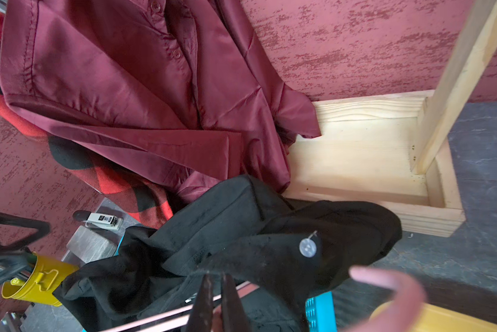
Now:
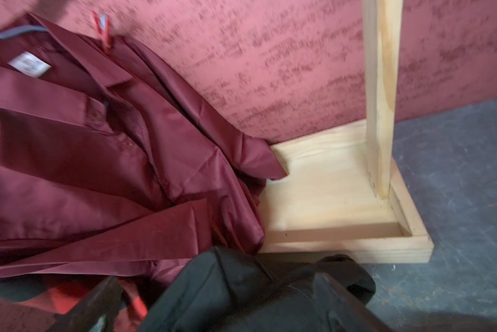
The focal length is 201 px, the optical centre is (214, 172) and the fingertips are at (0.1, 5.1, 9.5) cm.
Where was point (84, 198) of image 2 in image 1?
[135, 90]
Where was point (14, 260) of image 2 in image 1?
[74, 123]
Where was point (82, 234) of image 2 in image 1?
[128, 126]
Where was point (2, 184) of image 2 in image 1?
[68, 44]
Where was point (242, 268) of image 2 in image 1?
[272, 197]
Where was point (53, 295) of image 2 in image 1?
[98, 173]
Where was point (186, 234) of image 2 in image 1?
[219, 157]
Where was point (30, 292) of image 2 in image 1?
[79, 163]
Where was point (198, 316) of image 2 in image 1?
[226, 226]
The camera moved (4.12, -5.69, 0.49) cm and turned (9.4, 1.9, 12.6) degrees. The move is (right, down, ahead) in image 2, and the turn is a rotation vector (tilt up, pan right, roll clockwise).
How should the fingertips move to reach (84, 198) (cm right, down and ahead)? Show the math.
Match in image 1: (135, 90)
Lens distortion: small, but non-square pixels can throw off triangulation
Depth by eye: about 23.7 cm
Right of the camera: about -15.4 cm
Down from the camera: about 2.9 cm
From the fingertips = (right, down, depth) - fingertips = (-15.4, 2.9, 23.7) - (0.1, 5.1, 9.5) = (-15.5, -2.2, 14.2) cm
If I closed now, would that point be between the fingertips? no
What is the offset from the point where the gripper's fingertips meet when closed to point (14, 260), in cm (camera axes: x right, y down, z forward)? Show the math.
Match in image 1: (74, 123)
Lens distortion: small, but non-square pixels can throw off triangulation
Depth by eye: about 19.4 cm
Right of the camera: about -19.3 cm
Down from the camera: about 8.0 cm
From the fingertips = (right, down, depth) - fingertips = (-19.3, 8.0, 19.4) - (0.1, 5.1, 9.5) = (-19.4, 2.9, 9.9) cm
If I closed now, would that point be between the fingertips? no
